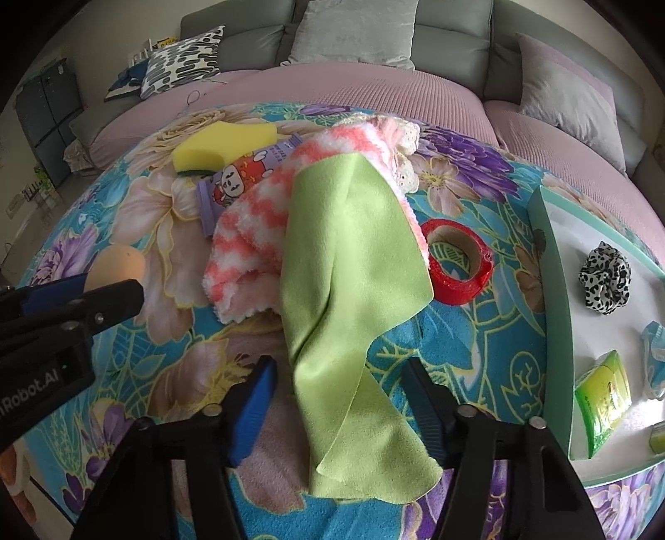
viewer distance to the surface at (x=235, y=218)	119 millimetres
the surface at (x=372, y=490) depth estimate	90 millimetres
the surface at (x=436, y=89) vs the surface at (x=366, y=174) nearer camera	the surface at (x=366, y=174)
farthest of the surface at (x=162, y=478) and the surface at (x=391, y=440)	the surface at (x=391, y=440)
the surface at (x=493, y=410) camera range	107 millimetres
